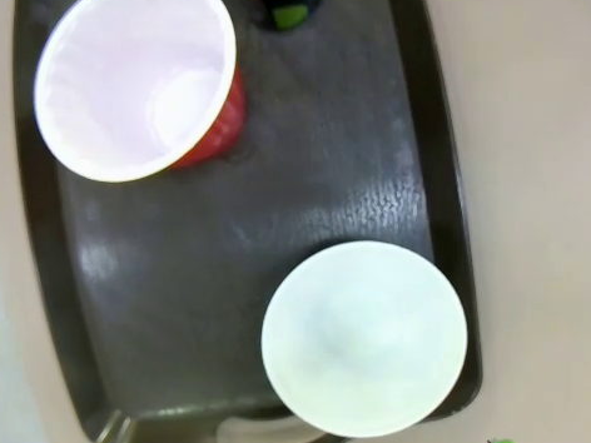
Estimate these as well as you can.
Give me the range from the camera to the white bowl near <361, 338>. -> 9.8 inches.
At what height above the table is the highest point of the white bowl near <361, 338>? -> 2.3 inches.
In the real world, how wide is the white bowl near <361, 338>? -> 4.4 inches.
